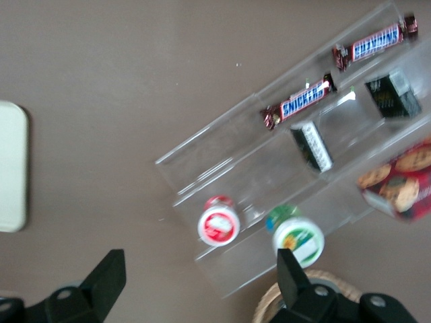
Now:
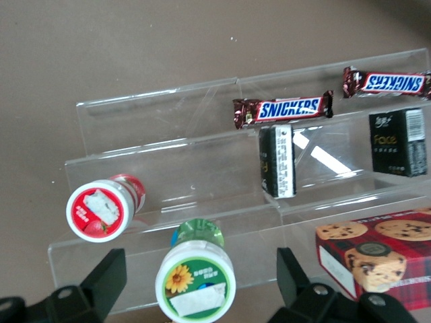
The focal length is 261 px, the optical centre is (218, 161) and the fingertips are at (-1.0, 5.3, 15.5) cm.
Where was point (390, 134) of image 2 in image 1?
[384, 93]
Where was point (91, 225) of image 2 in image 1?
[218, 236]
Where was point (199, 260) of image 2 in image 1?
[295, 230]
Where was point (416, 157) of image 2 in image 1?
[409, 105]
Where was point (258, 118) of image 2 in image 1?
[283, 117]
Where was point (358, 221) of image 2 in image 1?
[383, 166]
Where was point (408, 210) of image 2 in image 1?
[417, 144]
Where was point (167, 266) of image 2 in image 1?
[279, 241]
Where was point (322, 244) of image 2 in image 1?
[363, 191]
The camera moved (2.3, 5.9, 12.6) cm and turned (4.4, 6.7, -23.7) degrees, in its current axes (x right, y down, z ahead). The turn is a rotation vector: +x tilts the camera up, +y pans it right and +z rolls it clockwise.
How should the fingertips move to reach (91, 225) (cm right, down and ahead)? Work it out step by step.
Same point in image 1: (218, 236)
Lens distortion: small
Corrected for the turn = (218, 236) rotated by (-4.4, -6.7, 23.7) degrees = (152, 246)
Shift in x = 152 - 91 = 61 px
Pixels from centre = 152 - 218 = -66 px
Depth = (focal length * move right - pixels from centre * move ahead) / shift = (261 * 2.3 - (-66) * 12.6) / 61 = (600.3 - (-831.6)) / 61 = 1431.9 / 61 = 23.5 cm
Right of the camera ≈ -11.6 cm
Down from the camera ≈ 5.8 cm
Offset = (right, down, depth) - fingertips = (-11.6, 5.8, 23.5) - (-1.0, 5.3, 15.5) = (-10.6, 0.5, 8.0) cm
Between the fingers? no
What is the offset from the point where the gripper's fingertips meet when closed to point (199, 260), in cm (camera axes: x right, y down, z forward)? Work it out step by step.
Same point in image 1: (295, 230)
Lens distortion: small
Corrected for the turn = (295, 230) rotated by (-4.4, -6.7, 23.7) degrees = (227, 269)
Shift in x = 227 - 199 = 28 px
Pixels from centre = 227 - 218 = 9 px
Depth = (focal length * move right - pixels from centre * move ahead) / shift = (261 * 2.3 - 9 * 12.6) / 28 = (600.3 - 113.4) / 28 = 486.9 / 28 = 17.4 cm
Right of the camera = (x - centre x) * depth / focal length = (199 - 218) * 17.4 / 261 = -1.3 cm
Down from the camera = (y - centre y) * depth / focal length = (260 - 161) * 17.4 / 261 = 6.6 cm
Offset = (right, down, depth) - fingertips = (-1.3, 6.6, 17.4) - (-1.0, 5.3, 15.5) = (-0.3, 1.3, 1.9) cm
Between the fingers? no
